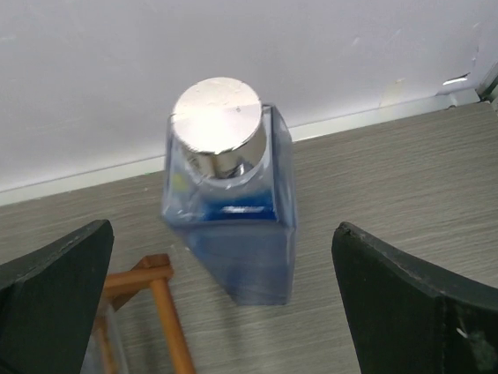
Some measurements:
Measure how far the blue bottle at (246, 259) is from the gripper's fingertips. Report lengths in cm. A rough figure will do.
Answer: 7
